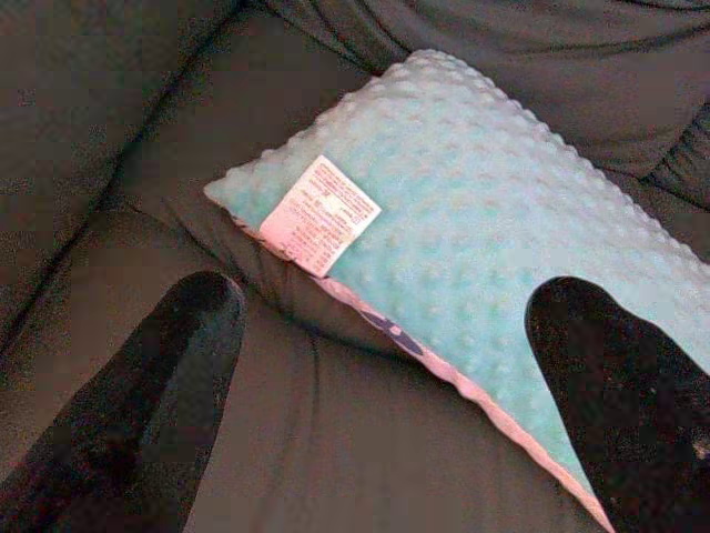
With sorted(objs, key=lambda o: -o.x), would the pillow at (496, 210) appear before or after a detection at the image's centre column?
before
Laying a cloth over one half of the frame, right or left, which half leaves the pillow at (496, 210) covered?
right
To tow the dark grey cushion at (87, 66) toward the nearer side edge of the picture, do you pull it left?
yes
